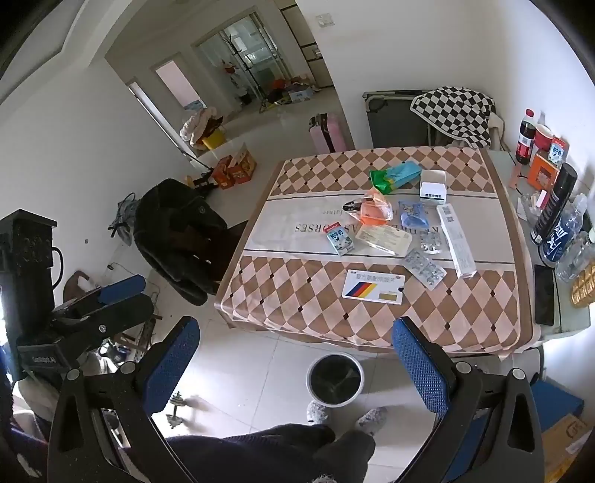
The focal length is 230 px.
The camera's distance to point [118, 225] comes out to 1.53 metres.
The camera's distance to point [228, 368] comes out to 1.32 metres.
The camera's distance to point [232, 245] comes out to 1.29 metres.
The camera's distance to point [380, 176] comes out to 0.65 metres.
The camera's distance to point [442, 150] comes out to 0.65 metres.
The camera's distance to point [204, 265] comes out to 1.22 metres.
